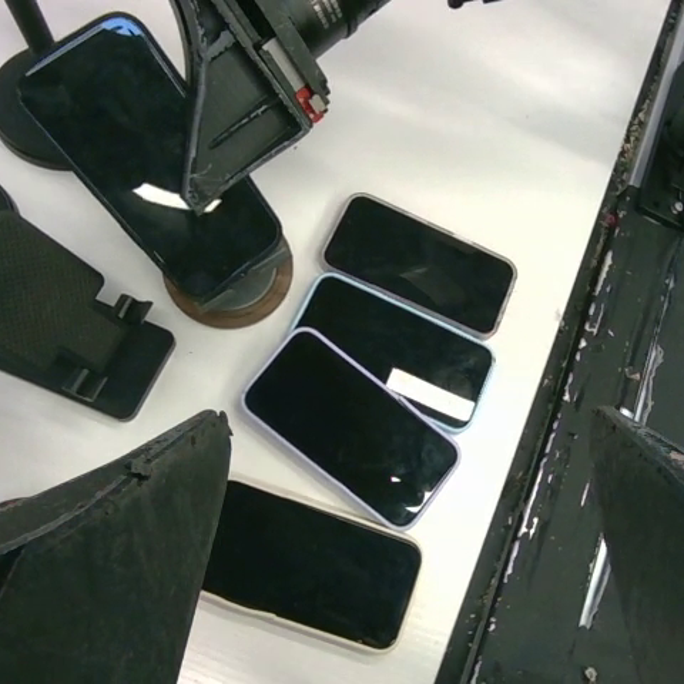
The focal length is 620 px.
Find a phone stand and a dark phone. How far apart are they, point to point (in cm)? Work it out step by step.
Phone stand: at (83, 348), depth: about 36.3 cm
Dark phone: at (305, 566), depth: about 39.8 cm
Gap across the image: about 18.9 cm
Depth gap = 39.8 - 36.3 = 3.5 cm
Distance = sqrt(gap across the image^2 + depth gap^2) = sqrt(18.9^2 + 3.5^2) = 19.2 cm
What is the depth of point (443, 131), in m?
0.55
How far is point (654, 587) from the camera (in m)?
0.11
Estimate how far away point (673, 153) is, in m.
0.58
